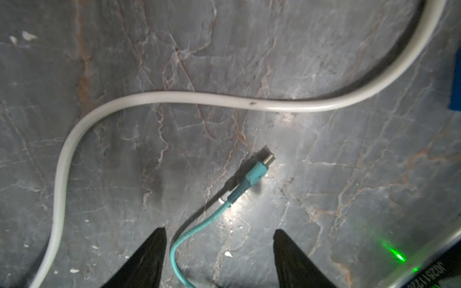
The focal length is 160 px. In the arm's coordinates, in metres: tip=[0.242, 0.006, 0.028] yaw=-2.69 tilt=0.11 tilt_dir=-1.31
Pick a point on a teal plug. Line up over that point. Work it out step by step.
Teal plug: pixel (256, 172)
Where the gripper would land: (222, 211)
Offset right in the picture ≈ 0.021 m
Offset up in the picture ≈ 0.030 m
Picture right, in the arm's axes = (cos(yaw), sin(yaw)) = (cos(-2.69), sin(-2.69)) = (-0.900, -0.436)
Picture up, in the arm's axes = (-sin(yaw), cos(yaw)) = (0.436, -0.900)
Move = offset right * picture right + offset up * picture up = 0.021 * (-0.900, -0.436) + 0.030 * (0.436, -0.900) = (-0.006, -0.036) m
Goal = tip + move = (0.242, 0.006) + (-0.006, -0.036) = (0.236, -0.030) m
Distance to move = sqrt((-0.006)^2 + (-0.036)^2) = 0.036 m
Lined up before moving (within 0.02 m)? 0.036 >= 0.02, so no
